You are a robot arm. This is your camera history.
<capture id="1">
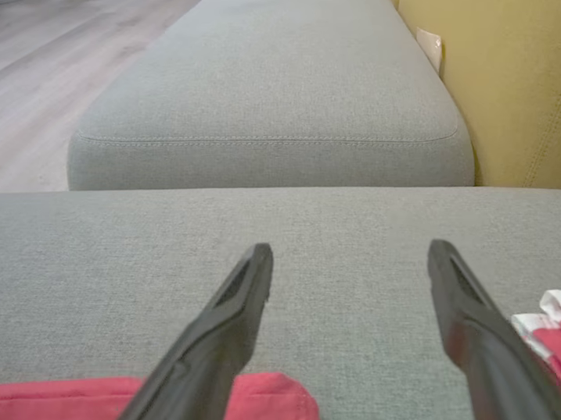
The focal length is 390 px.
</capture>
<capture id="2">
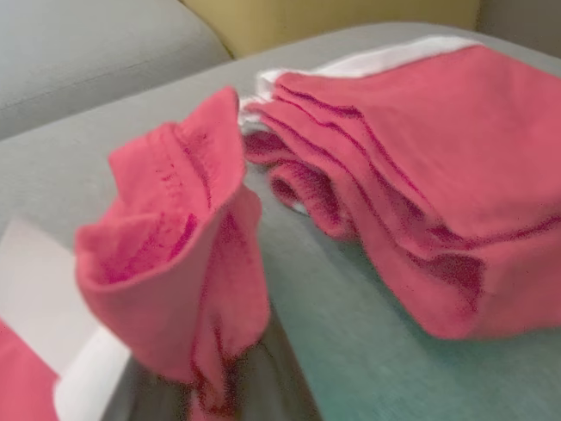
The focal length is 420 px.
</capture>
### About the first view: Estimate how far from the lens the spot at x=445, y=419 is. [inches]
6.7 inches

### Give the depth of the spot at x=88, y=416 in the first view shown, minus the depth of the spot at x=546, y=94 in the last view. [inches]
-1.2 inches

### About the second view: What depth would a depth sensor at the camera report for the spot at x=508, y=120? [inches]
7.7 inches

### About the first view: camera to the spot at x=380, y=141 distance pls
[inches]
19.1 inches

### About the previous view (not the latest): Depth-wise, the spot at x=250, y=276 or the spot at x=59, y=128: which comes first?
the spot at x=250, y=276

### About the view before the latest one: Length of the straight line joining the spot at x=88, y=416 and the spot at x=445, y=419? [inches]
6.4 inches

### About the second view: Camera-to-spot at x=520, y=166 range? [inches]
6.2 inches

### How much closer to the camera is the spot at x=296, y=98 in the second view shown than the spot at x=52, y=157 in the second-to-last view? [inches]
38.4 inches

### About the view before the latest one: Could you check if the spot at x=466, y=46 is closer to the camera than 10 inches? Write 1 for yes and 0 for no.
0

